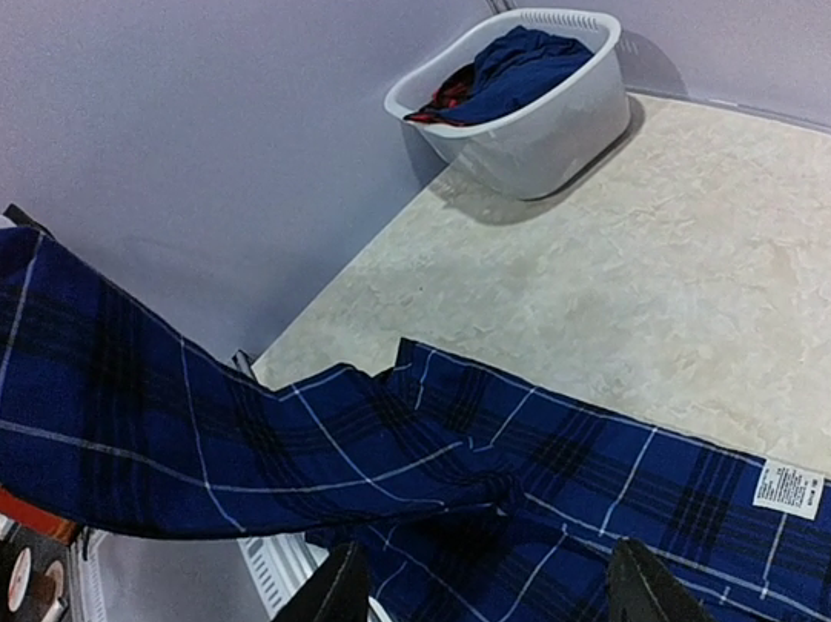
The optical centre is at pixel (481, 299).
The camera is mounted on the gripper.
1. Could you work out the 3D offset from the gripper's fingertips to the white label? Three numbers please, in inches, along the camera axes: x right, y down, z forward.
[8.7, 3.3, 8.8]
